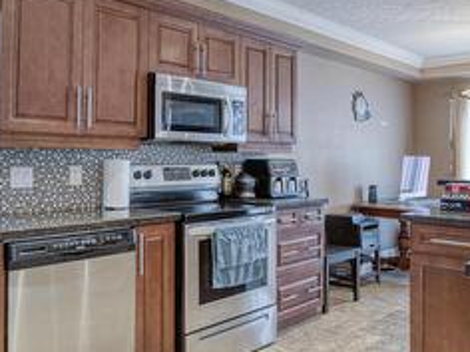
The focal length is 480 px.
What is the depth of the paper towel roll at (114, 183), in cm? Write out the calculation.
Endpoints: (117, 157), (115, 210)
Real size ≈ 32.5 cm
Size in the image = sqrt((117 - 115)^2 + (210 - 157)^2) = 53 px
Distance from the camera = focal length * real size / size in the image = 480 * 32.5 / 53 = 294.3 cm
